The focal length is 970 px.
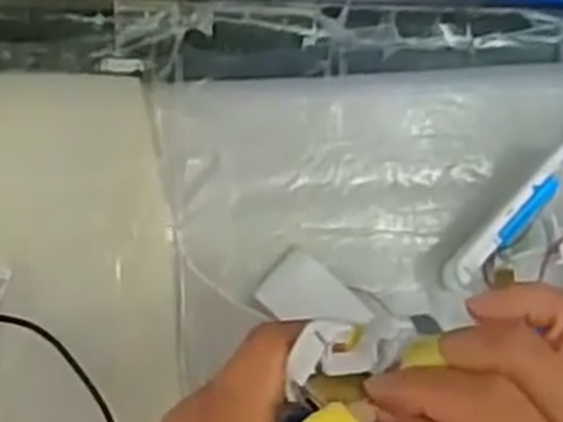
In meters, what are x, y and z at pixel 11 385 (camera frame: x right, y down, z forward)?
(-0.145, 0.094, 0.515)

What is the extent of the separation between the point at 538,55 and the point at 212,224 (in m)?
0.22

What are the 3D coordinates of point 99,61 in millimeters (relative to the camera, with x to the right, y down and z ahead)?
(-101, -83, 543)

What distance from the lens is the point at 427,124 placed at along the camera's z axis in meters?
0.56

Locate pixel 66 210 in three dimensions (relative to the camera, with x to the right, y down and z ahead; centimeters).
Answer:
(-11.6, 0.0, 52.1)

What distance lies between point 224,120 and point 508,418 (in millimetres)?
292

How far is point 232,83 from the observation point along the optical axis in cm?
55.4

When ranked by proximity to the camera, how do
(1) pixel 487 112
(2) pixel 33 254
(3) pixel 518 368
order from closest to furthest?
(3) pixel 518 368 < (2) pixel 33 254 < (1) pixel 487 112

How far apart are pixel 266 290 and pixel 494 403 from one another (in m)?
0.26

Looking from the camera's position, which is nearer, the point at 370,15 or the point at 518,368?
the point at 518,368

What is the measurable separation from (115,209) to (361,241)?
0.14 m

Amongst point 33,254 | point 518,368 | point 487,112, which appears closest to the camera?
point 518,368

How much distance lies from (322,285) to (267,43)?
0.14 meters

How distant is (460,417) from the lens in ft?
0.99

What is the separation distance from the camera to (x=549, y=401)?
0.31 meters

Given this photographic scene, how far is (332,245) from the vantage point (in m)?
0.56

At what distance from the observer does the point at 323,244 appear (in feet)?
1.82

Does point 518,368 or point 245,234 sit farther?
point 245,234

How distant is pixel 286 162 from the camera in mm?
553

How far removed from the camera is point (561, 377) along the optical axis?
1.026 ft

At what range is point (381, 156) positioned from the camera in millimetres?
561

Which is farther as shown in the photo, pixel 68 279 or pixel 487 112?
pixel 487 112

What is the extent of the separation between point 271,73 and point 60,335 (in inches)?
7.45
